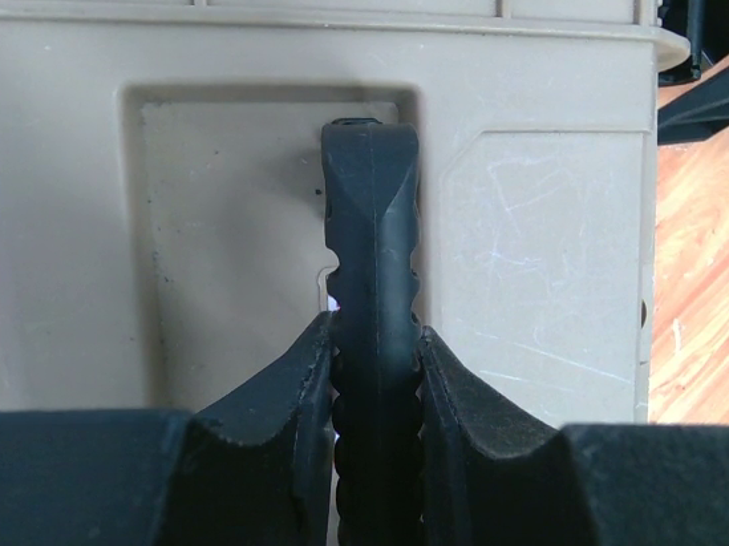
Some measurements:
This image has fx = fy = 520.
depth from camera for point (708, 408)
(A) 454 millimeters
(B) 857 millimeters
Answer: A
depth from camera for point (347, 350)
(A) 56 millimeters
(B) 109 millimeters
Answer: B
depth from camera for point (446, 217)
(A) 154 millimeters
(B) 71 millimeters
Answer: A
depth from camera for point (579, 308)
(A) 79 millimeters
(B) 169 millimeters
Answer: B
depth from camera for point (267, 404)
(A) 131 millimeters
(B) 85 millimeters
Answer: B
